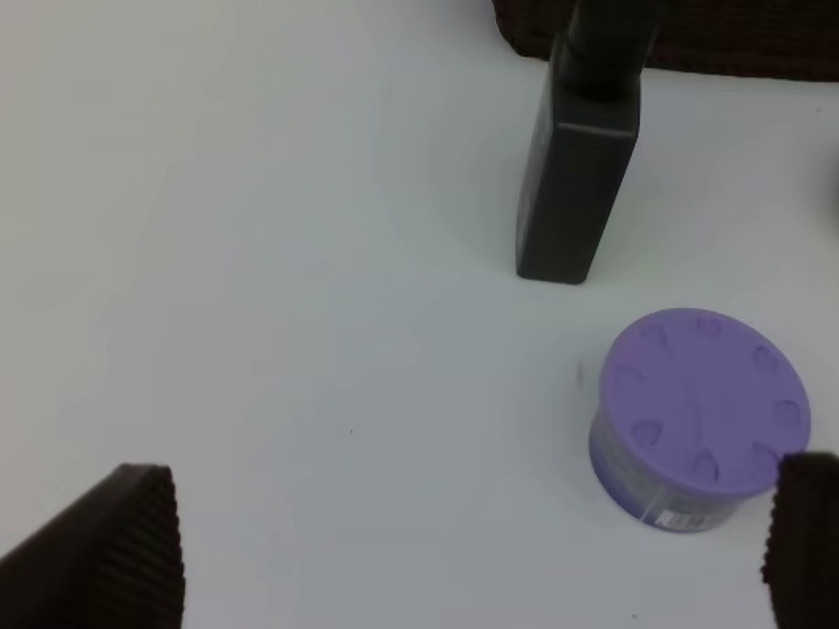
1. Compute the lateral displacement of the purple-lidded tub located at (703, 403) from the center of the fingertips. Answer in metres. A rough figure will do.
Right: 0.09 m.
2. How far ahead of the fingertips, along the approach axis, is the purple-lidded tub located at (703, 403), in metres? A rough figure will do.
About 0.20 m.
